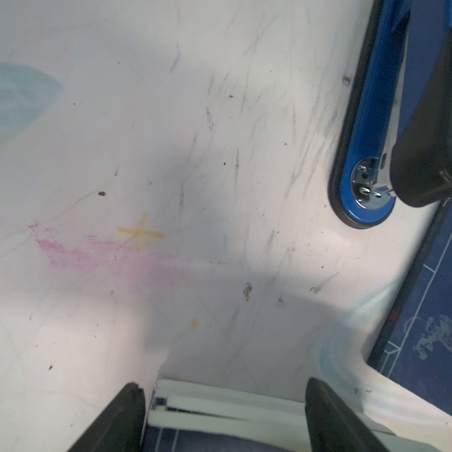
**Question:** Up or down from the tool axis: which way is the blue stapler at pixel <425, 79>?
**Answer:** Up

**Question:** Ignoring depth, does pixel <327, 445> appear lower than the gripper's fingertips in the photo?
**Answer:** Yes

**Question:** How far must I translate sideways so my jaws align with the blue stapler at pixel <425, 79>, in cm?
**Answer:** Right by 8.7 cm

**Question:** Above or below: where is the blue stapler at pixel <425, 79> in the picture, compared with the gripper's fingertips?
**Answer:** Above

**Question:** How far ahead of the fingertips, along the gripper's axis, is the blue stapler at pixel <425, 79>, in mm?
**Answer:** 65 mm

